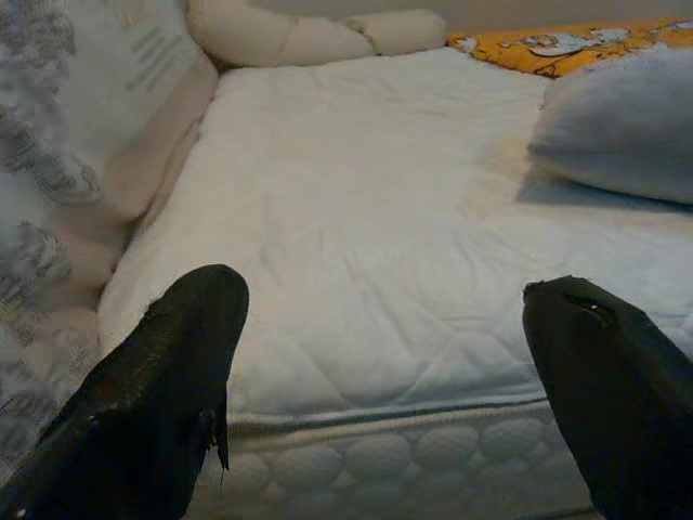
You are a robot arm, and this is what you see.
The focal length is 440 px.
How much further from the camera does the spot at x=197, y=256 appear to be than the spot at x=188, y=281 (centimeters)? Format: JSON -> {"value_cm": 40.3}
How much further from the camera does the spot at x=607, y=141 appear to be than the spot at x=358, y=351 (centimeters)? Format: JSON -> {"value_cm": 9.1}
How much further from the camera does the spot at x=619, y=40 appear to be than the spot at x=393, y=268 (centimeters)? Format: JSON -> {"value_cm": 75.6}
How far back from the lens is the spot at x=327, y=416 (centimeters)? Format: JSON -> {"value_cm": 38.4}
